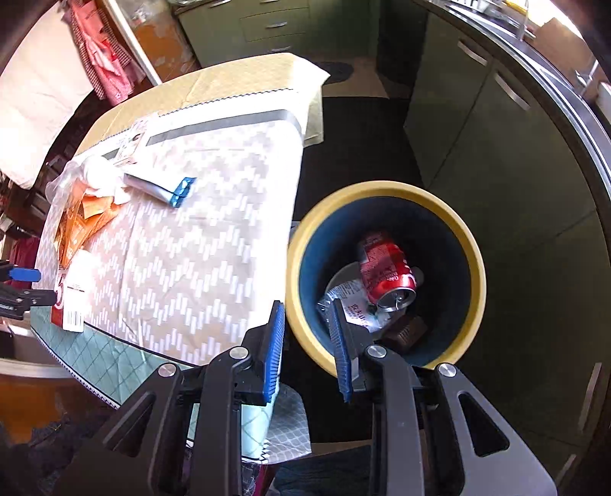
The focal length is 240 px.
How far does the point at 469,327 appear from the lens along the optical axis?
0.20m

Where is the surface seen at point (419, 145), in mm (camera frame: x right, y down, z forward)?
(509, -465, 860)

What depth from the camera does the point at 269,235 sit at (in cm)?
20.7

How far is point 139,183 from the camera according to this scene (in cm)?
22.7

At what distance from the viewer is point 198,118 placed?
276mm

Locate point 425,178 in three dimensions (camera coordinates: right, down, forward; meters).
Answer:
(0.515, -0.311, 0.862)

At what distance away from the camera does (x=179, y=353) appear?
0.18 meters

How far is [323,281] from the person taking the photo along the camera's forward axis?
357mm

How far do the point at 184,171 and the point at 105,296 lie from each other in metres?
0.18

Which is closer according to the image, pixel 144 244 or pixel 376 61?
pixel 144 244

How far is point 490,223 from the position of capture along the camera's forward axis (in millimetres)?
462

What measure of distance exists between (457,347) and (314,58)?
6.480ft

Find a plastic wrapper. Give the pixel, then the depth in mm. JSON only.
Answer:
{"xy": [351, 305], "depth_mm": 321}

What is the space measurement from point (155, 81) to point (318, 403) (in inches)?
70.63

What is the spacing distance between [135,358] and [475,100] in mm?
849

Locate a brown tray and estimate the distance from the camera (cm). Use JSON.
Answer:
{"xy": [406, 330], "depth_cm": 27.0}

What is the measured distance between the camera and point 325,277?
36.0 cm

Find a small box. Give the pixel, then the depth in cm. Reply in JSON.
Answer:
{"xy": [133, 143], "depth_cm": 26.4}

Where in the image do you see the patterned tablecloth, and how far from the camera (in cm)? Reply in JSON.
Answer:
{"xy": [199, 251], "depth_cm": 21.0}

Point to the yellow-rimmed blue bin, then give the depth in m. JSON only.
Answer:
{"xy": [471, 263], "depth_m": 0.224}

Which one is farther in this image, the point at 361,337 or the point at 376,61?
the point at 376,61

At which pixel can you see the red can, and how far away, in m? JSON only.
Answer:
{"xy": [386, 269], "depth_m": 0.289}
